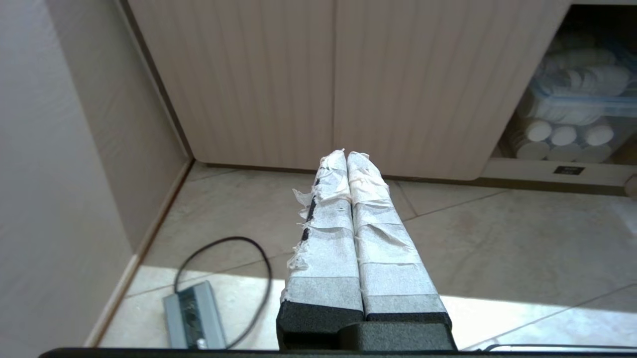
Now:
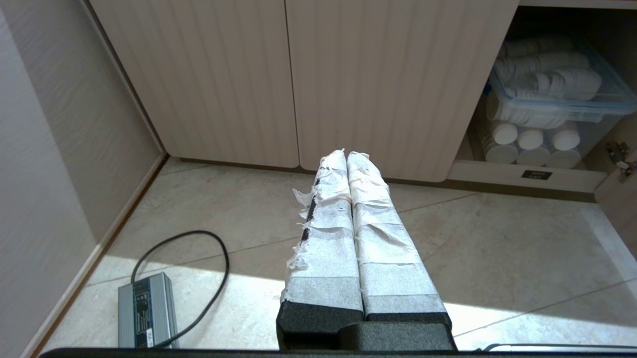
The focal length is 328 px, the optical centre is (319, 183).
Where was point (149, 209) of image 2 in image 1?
[180, 216]
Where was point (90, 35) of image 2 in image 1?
[126, 40]
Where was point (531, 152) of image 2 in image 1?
[562, 148]
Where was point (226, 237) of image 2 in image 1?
[264, 243]
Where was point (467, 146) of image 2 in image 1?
[497, 144]
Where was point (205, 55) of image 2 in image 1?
[246, 59]
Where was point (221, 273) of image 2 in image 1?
[264, 279]
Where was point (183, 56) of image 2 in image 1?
[223, 60]
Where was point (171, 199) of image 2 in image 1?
[202, 206]
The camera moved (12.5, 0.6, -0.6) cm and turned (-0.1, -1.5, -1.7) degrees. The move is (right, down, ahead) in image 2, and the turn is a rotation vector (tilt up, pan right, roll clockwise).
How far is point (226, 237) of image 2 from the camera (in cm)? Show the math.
Same point in image 1: (264, 243)
Lens distortion: small
With the camera's turn undone = (264, 243) rotated by (0.1, 1.5, 1.7) degrees = (271, 241)
Parallax in x = 271 - 226 = 45 px
Pixels from centre = 271 - 319 = -48 px
Depth = (focal length * move right - pixels from centre * move ahead) / parallax = (328 * 12.5 - (-48) * (-0.6)) / 45 = (4100 - 28.8) / 45 = 4071.2 / 45 = 90.5 cm
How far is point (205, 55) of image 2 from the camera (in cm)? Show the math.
Same point in image 1: (246, 59)
Lens distortion: small
With the camera's turn undone = (246, 59) rotated by (0.1, 1.5, 1.7) degrees = (259, 57)
Parallax in x = 259 - 205 = 54 px
Pixels from centre = 259 - 319 = -60 px
Depth = (focal length * move right - pixels from centre * move ahead) / parallax = (328 * 12.5 - (-60) * (-0.6)) / 54 = (4100 - 36) / 54 = 4064 / 54 = 75.3 cm
